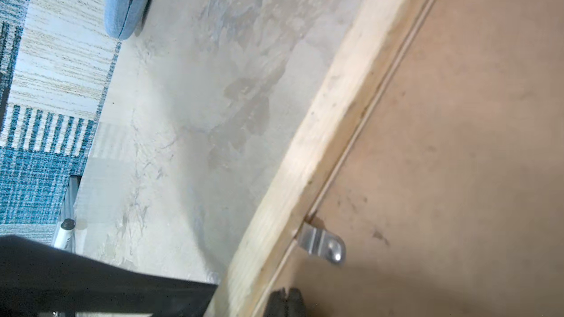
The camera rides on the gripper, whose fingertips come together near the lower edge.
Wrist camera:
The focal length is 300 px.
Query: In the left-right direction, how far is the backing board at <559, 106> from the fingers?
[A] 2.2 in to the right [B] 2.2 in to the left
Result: [A]
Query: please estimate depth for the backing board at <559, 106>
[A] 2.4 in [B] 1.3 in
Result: [A]
